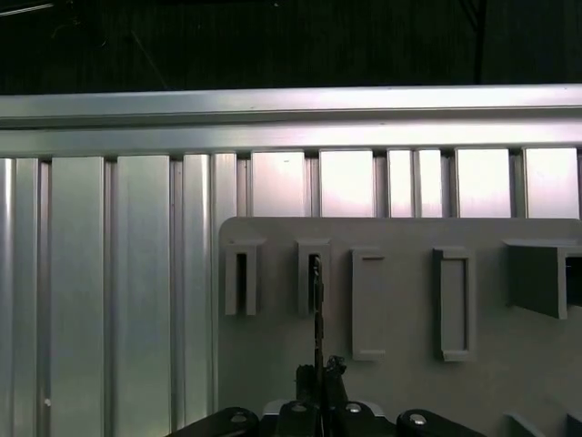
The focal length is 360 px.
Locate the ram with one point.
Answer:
(316, 309)

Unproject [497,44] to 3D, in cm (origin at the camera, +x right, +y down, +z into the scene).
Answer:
(59.5, -51.2, 102.3)

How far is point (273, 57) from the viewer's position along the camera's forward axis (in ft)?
3.354

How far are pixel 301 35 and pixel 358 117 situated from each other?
94.1 centimetres

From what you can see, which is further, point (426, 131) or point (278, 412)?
point (426, 131)

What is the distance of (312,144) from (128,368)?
6.59 inches

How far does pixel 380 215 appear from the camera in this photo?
21.0cm

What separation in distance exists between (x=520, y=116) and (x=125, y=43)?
1123 millimetres

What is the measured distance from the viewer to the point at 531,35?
1026 millimetres

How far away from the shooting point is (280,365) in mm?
200

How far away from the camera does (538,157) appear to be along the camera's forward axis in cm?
20.8

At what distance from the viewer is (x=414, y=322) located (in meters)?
0.200

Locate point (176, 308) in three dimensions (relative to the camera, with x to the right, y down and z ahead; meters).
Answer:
(-0.066, 0.049, 0.206)

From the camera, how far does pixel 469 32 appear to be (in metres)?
1.022

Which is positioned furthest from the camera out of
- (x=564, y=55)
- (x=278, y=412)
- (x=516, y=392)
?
(x=564, y=55)

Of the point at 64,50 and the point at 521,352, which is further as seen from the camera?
the point at 64,50

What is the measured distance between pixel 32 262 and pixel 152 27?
40.99 inches

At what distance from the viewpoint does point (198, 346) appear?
8.10 inches
